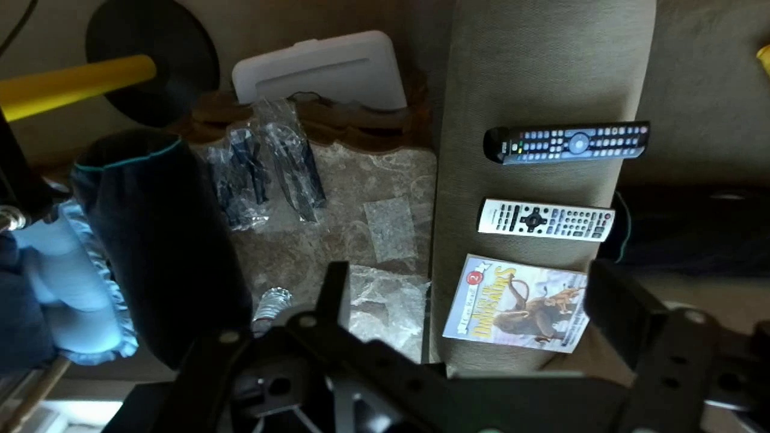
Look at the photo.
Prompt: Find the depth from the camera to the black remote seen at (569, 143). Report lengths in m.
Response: 0.561

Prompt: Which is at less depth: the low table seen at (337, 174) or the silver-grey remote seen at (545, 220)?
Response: silver-grey remote

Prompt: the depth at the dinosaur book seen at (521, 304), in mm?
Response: 691

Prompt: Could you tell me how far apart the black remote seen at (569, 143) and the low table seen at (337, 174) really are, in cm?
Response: 37.8

